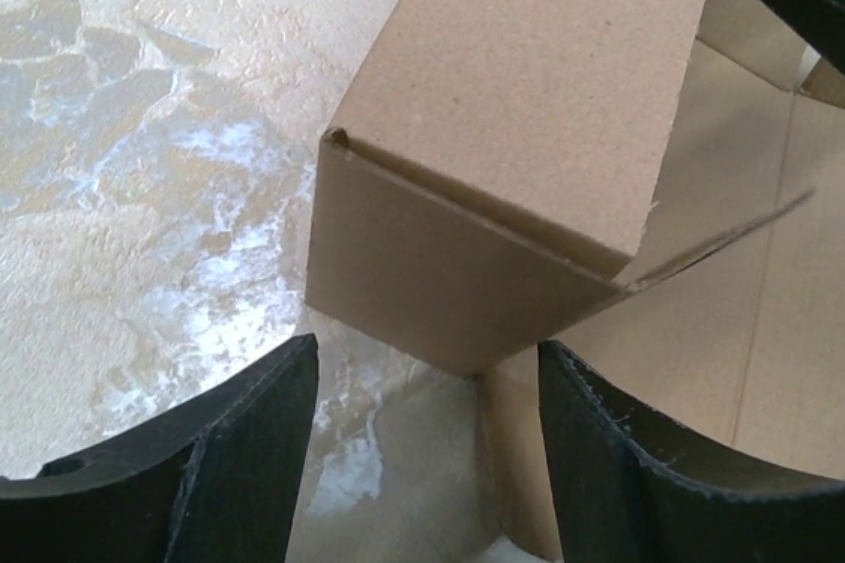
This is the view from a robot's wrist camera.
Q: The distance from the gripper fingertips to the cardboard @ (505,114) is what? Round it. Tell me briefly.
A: Around 8 cm, I'd say.
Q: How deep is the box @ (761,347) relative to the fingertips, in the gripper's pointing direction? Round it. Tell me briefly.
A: 3 cm ahead.
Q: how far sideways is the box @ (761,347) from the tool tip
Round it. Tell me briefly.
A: 11 cm to the right or so.
